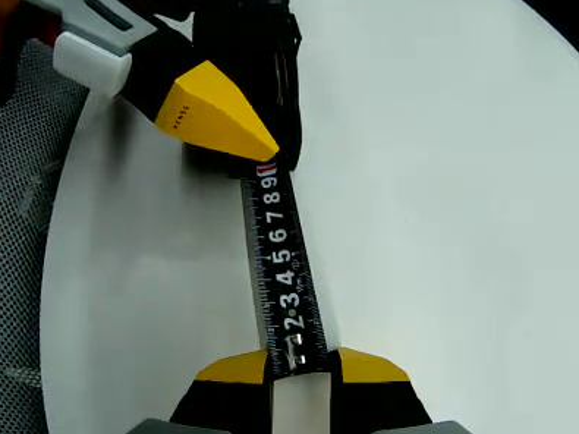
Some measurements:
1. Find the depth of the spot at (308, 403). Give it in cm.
Around 11.9cm
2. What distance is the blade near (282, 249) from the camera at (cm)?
Around 12.5cm
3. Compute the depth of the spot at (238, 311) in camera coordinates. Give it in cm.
Around 13.7cm
